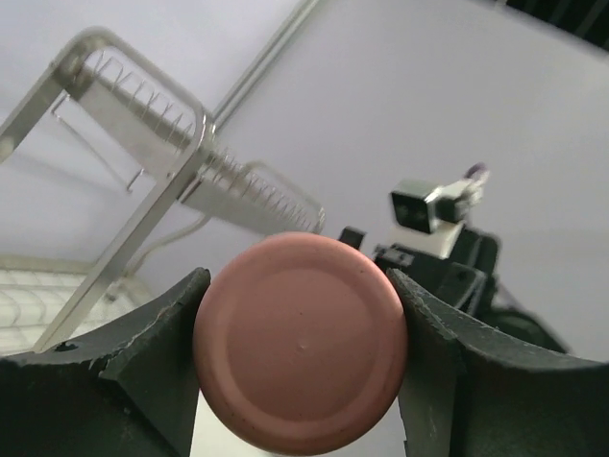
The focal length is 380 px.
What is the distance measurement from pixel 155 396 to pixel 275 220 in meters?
0.403

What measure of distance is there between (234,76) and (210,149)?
0.576 m

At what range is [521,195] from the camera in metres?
0.656

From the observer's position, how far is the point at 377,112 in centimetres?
75.8

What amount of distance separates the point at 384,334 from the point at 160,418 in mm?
59

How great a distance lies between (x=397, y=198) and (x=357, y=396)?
256 mm

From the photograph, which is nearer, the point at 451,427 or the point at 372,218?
the point at 451,427

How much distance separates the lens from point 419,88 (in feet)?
2.425

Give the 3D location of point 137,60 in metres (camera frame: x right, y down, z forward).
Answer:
(-0.153, -0.154, 0.343)

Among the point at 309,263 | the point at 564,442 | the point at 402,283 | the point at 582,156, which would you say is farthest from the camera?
the point at 582,156

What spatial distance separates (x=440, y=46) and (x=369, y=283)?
30.65 inches

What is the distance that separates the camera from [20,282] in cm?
56.1

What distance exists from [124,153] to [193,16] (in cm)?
28.0

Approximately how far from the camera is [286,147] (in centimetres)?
80.4

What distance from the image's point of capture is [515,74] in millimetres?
688

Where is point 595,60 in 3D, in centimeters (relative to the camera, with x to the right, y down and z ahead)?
(50.5, -29.3, 65.1)

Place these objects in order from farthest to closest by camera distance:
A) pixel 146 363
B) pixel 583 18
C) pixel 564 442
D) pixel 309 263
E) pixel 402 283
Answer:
1. pixel 583 18
2. pixel 402 283
3. pixel 309 263
4. pixel 146 363
5. pixel 564 442

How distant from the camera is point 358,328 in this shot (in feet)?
0.331

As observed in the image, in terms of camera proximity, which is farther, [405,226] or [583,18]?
[583,18]

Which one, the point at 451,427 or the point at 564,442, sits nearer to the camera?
the point at 564,442

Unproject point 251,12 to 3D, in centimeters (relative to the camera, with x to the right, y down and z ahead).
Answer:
(-10.6, -42.9, 74.4)

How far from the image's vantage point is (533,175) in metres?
0.655

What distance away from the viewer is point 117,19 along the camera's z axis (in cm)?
55.6
